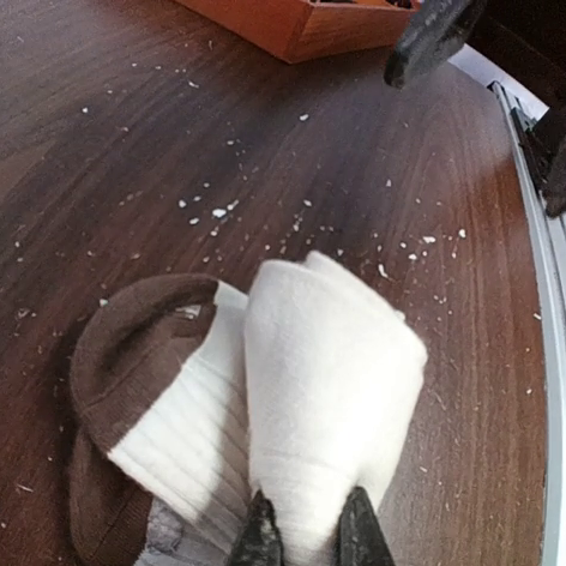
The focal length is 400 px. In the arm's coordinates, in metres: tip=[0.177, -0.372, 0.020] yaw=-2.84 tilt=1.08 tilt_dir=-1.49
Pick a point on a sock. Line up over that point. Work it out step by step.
Sock: pixel (336, 365)
Spot straight below the gripper: (309, 505)
Gap right in the picture: about -0.002 m
Gap up in the picture: about 0.029 m
Picture right, in the arm's axes = (cos(yaw), sin(yaw)) = (cos(-2.84), sin(-2.84)) = (-0.955, -0.297)
Picture up, in the arm's axes = (-sin(yaw), cos(yaw)) = (0.297, -0.955)
Move = gap right * picture right + gap up * picture up = -0.002 * (-0.955, -0.297) + 0.029 * (0.297, -0.955) = (0.011, -0.027) m
New position = tip + move = (0.177, -0.372) + (0.011, -0.027) = (0.188, -0.399) m
Length of the move = sqrt(0.011^2 + (-0.027)^2) = 0.029 m
Lined up before moving (within 0.02 m)? 0.029 >= 0.02, so no
